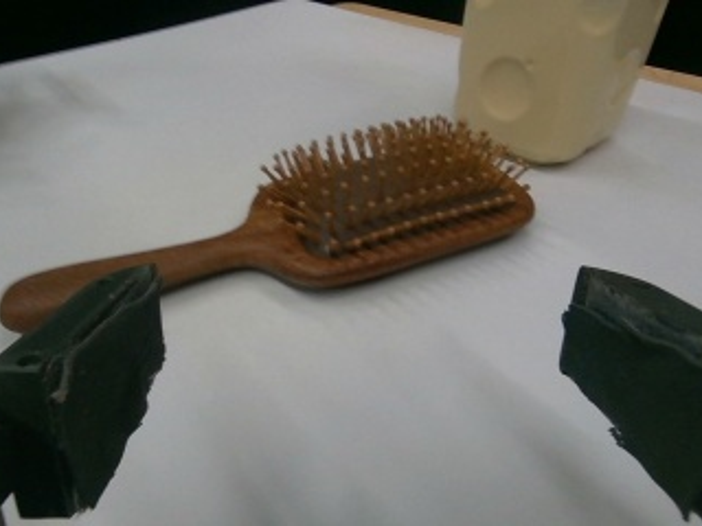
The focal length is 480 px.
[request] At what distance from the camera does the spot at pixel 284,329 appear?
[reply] 19.1 cm
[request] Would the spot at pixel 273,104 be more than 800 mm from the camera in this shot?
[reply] no
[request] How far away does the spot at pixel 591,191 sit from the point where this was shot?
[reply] 26.5 cm
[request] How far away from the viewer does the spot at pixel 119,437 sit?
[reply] 7.1 cm
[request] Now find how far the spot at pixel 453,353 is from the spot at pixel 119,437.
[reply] 13.4 cm
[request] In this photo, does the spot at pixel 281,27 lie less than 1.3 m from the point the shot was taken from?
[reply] yes
